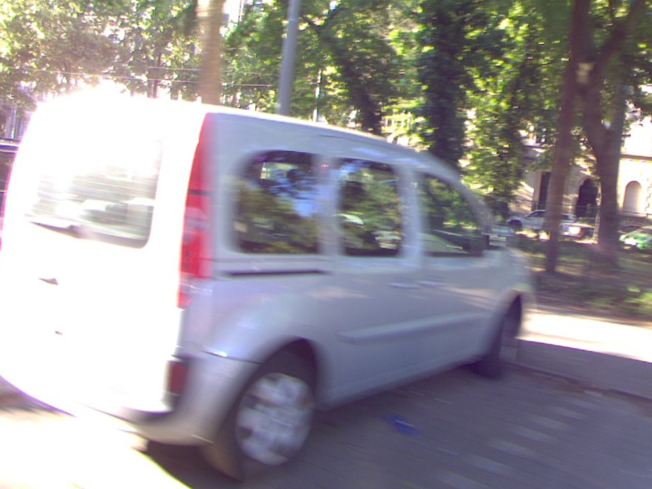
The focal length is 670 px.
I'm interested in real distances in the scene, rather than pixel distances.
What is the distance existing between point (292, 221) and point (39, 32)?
40.2 m

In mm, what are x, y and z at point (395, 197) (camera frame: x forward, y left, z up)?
(4200, -446, 289)

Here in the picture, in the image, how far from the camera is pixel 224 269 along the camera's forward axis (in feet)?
10.1

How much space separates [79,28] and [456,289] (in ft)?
134

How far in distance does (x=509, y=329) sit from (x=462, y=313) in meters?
0.75

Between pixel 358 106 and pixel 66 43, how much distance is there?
30052 millimetres

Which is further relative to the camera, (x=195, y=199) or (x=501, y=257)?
(x=501, y=257)

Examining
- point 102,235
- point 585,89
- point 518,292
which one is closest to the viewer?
point 102,235

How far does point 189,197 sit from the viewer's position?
2.84m

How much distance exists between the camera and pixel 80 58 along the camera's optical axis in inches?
1608

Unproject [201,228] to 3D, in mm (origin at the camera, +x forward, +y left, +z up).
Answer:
(2962, 517, 68)

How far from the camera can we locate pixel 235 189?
126 inches

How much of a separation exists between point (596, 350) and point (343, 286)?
3894 mm

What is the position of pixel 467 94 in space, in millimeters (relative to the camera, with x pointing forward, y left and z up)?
(15409, -3368, 3417)

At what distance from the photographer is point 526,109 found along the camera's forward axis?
1758 centimetres

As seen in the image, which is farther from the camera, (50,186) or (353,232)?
(353,232)

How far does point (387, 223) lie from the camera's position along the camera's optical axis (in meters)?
4.16

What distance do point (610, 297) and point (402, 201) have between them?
5989 millimetres

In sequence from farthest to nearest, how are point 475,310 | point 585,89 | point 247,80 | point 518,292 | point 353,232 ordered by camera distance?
point 247,80
point 585,89
point 518,292
point 475,310
point 353,232

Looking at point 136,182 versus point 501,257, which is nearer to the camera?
point 136,182

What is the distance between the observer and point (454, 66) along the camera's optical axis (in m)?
15.3

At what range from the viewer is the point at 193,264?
3079 mm

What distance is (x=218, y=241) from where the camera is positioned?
3.06 meters
